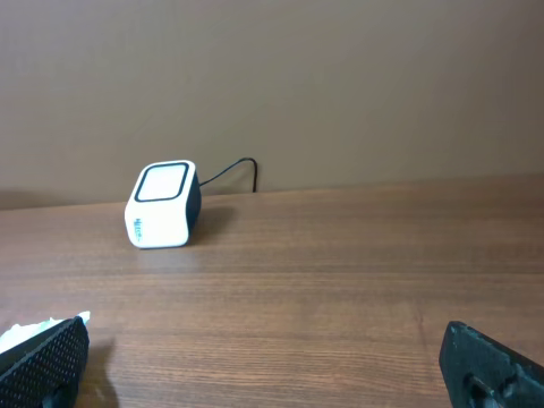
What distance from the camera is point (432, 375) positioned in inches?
11.17

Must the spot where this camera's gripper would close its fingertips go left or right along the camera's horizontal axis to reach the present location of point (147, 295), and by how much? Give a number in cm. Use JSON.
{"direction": "left", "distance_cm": 14.0}

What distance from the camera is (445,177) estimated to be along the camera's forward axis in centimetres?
59.3

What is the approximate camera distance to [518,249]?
0.408m

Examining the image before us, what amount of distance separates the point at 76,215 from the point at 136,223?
0.225 meters

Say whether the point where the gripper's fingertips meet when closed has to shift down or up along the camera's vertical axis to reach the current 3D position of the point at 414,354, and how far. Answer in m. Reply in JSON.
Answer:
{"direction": "down", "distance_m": 0.089}

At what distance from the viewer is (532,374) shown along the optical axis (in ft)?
0.219

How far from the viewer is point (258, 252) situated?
18.51 inches

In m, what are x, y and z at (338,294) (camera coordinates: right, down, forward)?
(0.068, 0.093, 0.381)

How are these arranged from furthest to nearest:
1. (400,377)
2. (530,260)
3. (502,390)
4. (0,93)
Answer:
(0,93), (530,260), (400,377), (502,390)

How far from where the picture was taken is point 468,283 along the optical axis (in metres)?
0.371

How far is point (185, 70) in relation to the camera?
1.874 feet

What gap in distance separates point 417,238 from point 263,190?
280mm

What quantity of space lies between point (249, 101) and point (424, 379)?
0.446 meters

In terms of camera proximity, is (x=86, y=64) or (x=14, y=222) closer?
(x=86, y=64)

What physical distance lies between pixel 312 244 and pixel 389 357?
189 millimetres

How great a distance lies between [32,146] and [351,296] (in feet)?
2.082

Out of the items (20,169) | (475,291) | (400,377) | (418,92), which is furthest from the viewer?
(20,169)

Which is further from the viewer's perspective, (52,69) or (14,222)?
(14,222)

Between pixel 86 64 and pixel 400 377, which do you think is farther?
pixel 86 64

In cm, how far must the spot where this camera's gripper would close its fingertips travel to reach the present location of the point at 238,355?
25.2

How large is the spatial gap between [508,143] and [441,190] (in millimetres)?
124

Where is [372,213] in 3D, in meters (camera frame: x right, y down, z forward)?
(0.141, 0.014, 0.521)

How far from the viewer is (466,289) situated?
36.3cm

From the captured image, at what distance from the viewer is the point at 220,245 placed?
0.497 m

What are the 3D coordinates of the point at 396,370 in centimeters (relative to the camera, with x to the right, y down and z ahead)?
(9.8, 13.2, 29.3)

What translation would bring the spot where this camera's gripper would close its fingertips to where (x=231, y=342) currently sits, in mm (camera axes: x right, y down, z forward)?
(-35, 94, 244)
